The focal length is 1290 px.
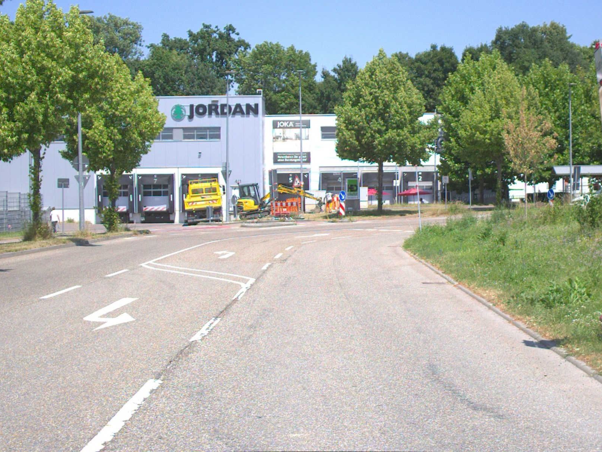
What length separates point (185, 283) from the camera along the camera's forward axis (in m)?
23.8

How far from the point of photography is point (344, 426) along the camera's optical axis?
8.71 m

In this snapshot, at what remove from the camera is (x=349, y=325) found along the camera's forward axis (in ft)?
52.2

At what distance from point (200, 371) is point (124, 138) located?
142ft

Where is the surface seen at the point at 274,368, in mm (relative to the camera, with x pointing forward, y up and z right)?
(11679, -1277, -240)

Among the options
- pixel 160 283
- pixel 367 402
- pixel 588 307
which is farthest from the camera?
pixel 160 283

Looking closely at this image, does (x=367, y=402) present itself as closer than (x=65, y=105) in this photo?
Yes

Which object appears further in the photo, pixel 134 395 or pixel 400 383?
pixel 400 383

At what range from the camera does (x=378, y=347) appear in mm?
13443

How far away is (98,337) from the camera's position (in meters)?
14.4

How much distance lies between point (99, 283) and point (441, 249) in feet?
43.1

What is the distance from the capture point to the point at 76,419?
8.88 meters

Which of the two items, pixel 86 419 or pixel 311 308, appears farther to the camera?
pixel 311 308

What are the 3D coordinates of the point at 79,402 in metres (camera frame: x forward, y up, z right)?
(9.64, -1.31, -1.65)

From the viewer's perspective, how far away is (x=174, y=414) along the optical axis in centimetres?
931

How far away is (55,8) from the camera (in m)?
40.5

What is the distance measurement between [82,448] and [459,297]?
43.2ft

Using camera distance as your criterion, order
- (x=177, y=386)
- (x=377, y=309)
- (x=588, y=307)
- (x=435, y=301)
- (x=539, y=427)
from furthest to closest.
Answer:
(x=435, y=301)
(x=377, y=309)
(x=588, y=307)
(x=177, y=386)
(x=539, y=427)

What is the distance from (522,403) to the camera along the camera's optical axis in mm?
9811

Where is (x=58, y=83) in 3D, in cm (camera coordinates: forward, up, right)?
(3912, 427, -732)

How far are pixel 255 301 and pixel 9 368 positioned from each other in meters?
8.13

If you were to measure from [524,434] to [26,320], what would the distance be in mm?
9234

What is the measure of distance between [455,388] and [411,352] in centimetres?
249
